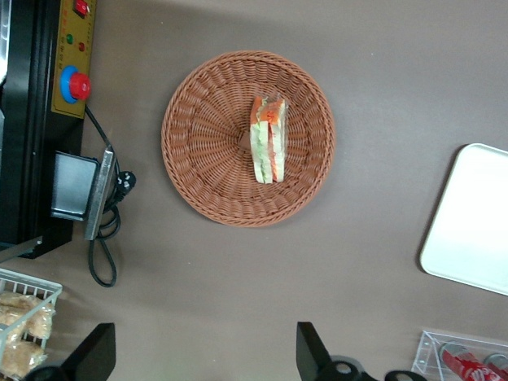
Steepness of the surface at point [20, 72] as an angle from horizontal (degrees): 3
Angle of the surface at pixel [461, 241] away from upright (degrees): 89
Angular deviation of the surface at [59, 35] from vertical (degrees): 3
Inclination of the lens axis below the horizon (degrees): 84
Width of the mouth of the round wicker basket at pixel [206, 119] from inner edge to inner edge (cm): 27.4
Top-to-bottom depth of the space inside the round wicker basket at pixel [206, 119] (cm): 4.2
